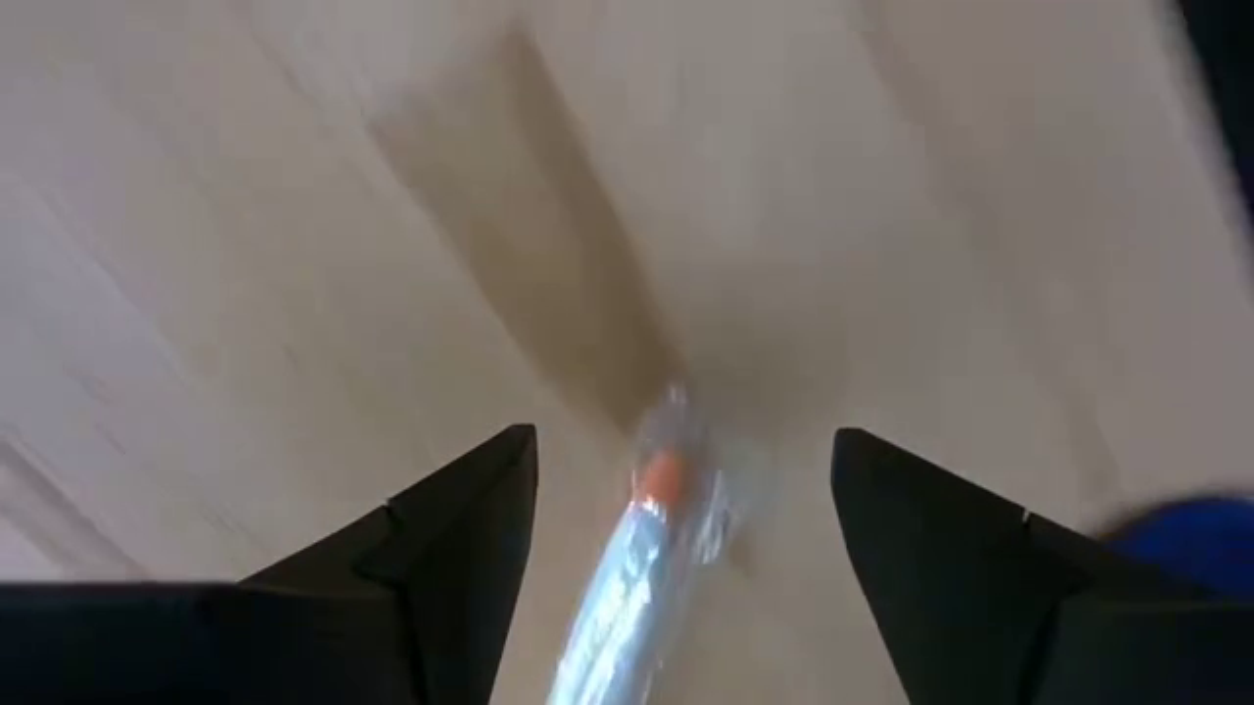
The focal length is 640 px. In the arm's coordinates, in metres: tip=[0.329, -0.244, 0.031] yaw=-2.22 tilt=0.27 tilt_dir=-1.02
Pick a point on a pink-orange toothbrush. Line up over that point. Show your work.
Pink-orange toothbrush: at (657, 514)
Spot straight below the gripper: (674, 446)
Gap right in the picture ≈ -0.005 m
Gap up in the picture ≈ -0.012 m
Picture right, in the arm's axes = (cos(yaw), sin(yaw)) = (cos(-2.22), sin(-2.22)) = (-0.605, -0.797)
Picture up, in the arm's axes = (-sin(yaw), cos(yaw)) = (0.797, -0.605)
Move = gap right · picture right + gap up · picture up = -0.005 · (-0.605, -0.797) + (-0.012) · (0.797, -0.605) = (-0.007, 0.011) m
New position = tip + move = (0.329, -0.244) + (-0.007, 0.011) = (0.322, -0.233) m
Length of the move = √((-0.007)² + 0.011²) = 0.013 m
Lined up to begin with (within 0.02 m)? 0.013 < 0.02, so yes
